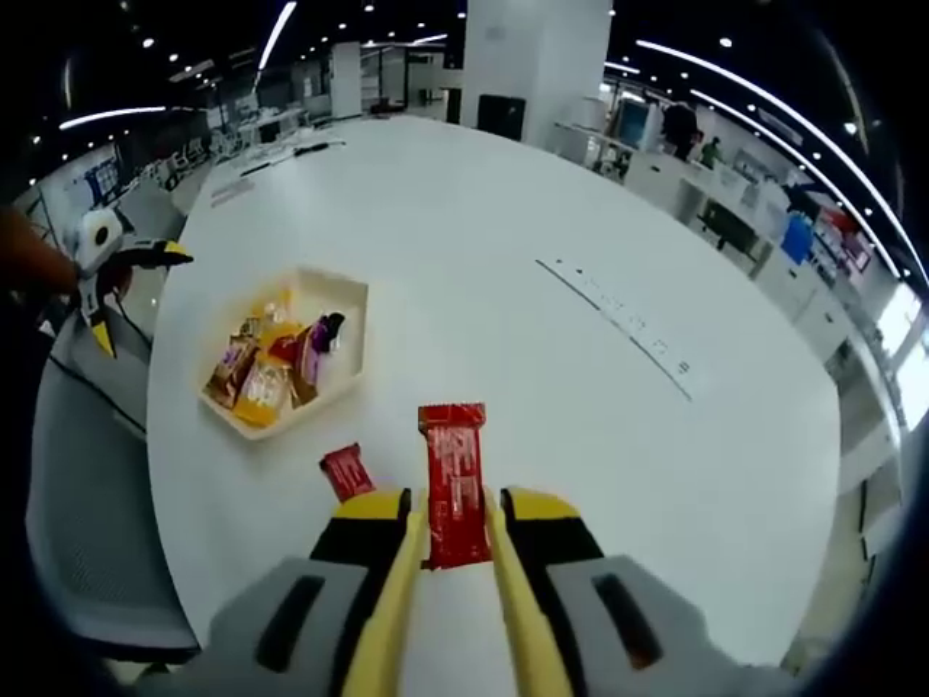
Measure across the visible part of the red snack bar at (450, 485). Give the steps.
Actual span: about 2.4 cm
Opposite edges: (429, 487), (482, 484)
Span in pixels = sqrt((482 - 429)^2 + (487 - 484)^2) = 53 px
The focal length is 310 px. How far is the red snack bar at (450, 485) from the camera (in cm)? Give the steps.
Depth = focal length * actual span / span in pixels = 310 * 2.4 / 53 = 14.0 cm
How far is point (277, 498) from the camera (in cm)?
20.2
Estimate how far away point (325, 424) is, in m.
0.250
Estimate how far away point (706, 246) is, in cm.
58.6
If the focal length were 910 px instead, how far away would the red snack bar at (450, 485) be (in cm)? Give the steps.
Depth = focal length * actual span / span in pixels = 910 * 2.4 / 53 = 41.2 cm
